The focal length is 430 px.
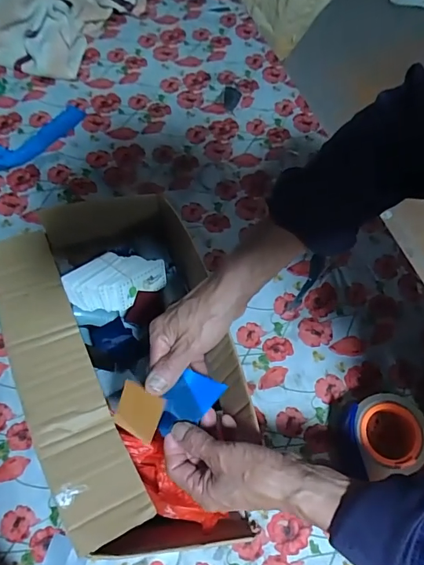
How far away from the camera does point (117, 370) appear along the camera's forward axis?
0.558 m

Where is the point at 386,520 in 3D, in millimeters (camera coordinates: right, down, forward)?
(125, 171, 286)

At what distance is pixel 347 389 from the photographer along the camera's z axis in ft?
1.847

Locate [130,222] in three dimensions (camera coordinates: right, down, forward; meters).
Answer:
(-0.113, -0.082, 0.622)

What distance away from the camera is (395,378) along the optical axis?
0.574 m

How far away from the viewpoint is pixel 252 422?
17.87 inches

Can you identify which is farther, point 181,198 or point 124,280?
point 181,198

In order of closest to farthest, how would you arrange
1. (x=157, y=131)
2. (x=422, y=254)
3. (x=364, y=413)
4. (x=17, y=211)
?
(x=364, y=413) < (x=17, y=211) < (x=157, y=131) < (x=422, y=254)

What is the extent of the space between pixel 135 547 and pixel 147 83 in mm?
775

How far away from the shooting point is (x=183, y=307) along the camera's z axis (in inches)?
15.81

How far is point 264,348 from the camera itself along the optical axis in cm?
59.3

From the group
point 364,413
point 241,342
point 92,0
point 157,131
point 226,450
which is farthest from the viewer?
point 92,0

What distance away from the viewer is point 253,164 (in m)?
0.758

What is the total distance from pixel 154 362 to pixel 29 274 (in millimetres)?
239

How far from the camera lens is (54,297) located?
544 mm

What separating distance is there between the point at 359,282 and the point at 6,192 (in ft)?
1.902

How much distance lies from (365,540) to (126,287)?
0.378 metres

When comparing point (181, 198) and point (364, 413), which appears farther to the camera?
point (181, 198)

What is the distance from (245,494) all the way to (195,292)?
18.6 cm

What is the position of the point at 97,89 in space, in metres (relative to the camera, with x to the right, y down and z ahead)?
(-0.209, -0.352, 0.845)

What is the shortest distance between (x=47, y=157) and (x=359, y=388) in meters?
0.613

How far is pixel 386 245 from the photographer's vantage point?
2.227 ft

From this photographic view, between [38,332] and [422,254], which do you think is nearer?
[38,332]
